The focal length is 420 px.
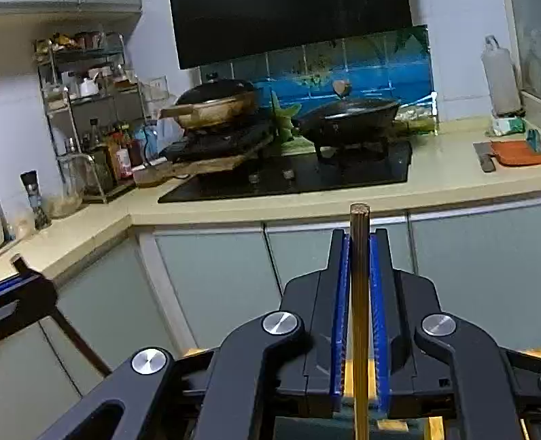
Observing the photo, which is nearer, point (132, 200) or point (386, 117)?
point (386, 117)

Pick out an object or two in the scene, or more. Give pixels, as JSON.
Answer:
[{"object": "pale bamboo chopstick", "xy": [359, 342]}]

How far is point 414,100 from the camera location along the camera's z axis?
1329 millimetres

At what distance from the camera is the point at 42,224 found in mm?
1227

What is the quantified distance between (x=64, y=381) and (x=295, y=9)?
4.219 ft

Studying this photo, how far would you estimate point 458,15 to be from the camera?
3.817 ft

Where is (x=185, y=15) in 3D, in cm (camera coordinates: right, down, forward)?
(-33.5, -70.7, 135.9)

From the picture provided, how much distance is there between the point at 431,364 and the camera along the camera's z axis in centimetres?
7.1

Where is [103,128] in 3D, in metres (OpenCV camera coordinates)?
(-0.652, -0.319, 1.495)

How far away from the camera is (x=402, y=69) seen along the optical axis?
1302 millimetres

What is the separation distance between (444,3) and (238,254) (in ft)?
3.402

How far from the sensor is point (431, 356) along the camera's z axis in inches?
2.86

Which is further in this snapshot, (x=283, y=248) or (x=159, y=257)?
(x=159, y=257)

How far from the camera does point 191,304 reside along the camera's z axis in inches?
50.58

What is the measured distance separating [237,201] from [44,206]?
2.257ft

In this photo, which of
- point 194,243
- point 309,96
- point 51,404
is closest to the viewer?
point 51,404

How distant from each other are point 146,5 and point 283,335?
5.866 feet

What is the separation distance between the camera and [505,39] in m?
1.139
